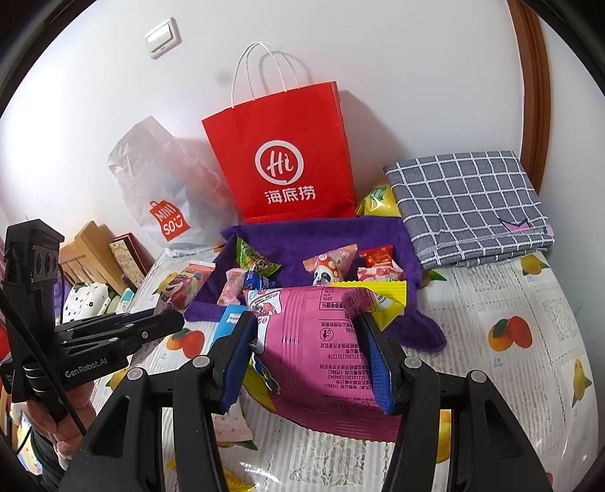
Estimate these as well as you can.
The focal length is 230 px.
1. Depth estimate for the spot at pixel column 197, row 263, please.
a: 9.4 cm b: 6.5 cm c: 13.8 cm d: 20.3 cm
d: 20.3 cm
2. Depth estimate for the purple towel at pixel column 310, row 242, please.
a: 43.5 cm b: 21.7 cm c: 87.4 cm
a: 43.5 cm
3. Depth estimate for the pink bag at pixel column 314, row 341, please.
a: 9.2 cm b: 5.4 cm
a: 9.2 cm
4. Depth estimate for the spot at pixel column 418, row 140, please.
a: 319.5 cm b: 80.5 cm c: 160.4 cm d: 40.4 cm
d: 40.4 cm
5. Depth estimate for the spot at pixel column 405, row 263, please.
a: 20.9 cm b: 31.1 cm
b: 31.1 cm
6. Depth estimate for the spot at pixel column 350, row 118, please.
a: 39.8 cm b: 81.0 cm
a: 39.8 cm
7. camera to the spot at pixel column 134, row 338 distance pls
a: 8.1 cm b: 12.3 cm
b: 12.3 cm
